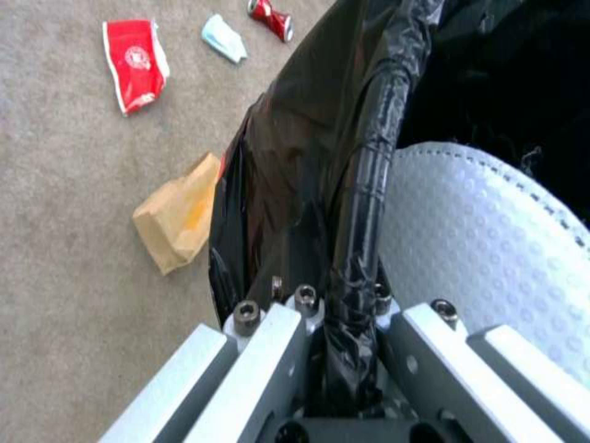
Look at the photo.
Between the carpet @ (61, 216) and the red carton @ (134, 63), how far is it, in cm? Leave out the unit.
25
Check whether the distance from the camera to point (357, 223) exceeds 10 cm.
No
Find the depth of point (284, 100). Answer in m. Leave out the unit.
0.12
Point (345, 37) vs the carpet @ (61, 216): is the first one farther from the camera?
No
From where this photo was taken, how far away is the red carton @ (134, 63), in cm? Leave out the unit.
56
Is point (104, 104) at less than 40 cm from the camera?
No
